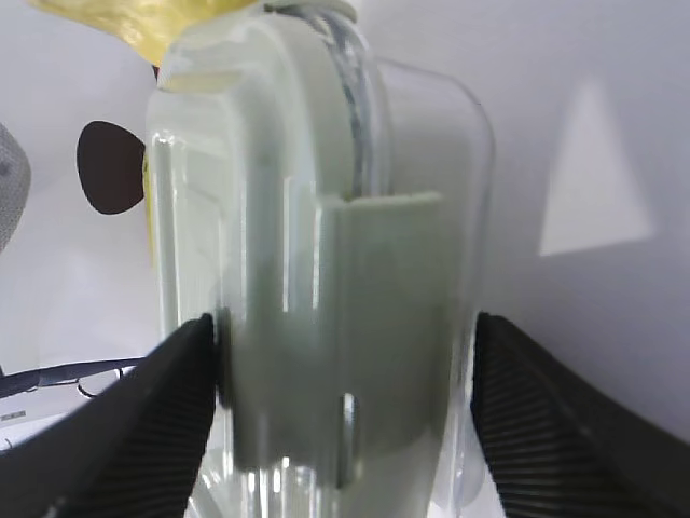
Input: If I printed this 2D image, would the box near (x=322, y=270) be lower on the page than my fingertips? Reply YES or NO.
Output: NO
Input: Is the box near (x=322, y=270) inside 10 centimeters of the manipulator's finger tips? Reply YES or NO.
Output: YES
